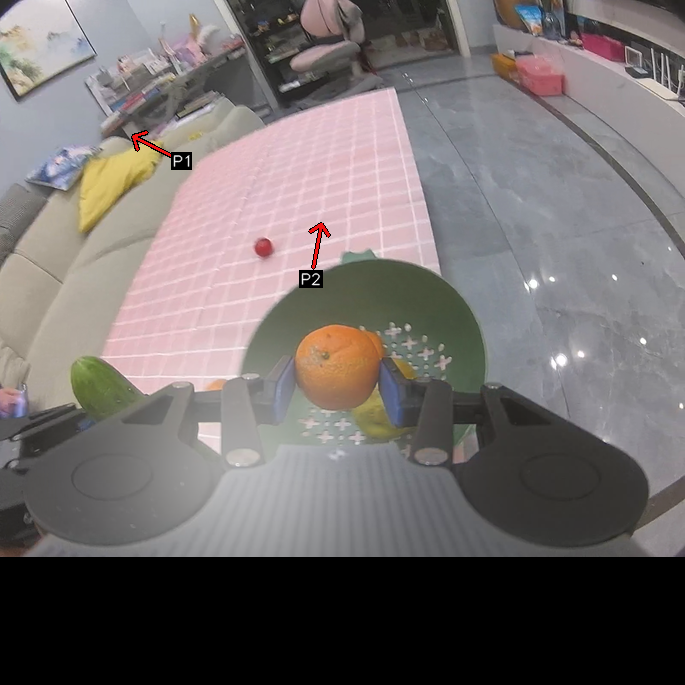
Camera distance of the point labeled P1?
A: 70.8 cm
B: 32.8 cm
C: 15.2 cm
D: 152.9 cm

D

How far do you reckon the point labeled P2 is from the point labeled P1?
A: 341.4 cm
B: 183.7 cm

B

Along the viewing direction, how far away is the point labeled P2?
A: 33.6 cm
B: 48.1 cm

B

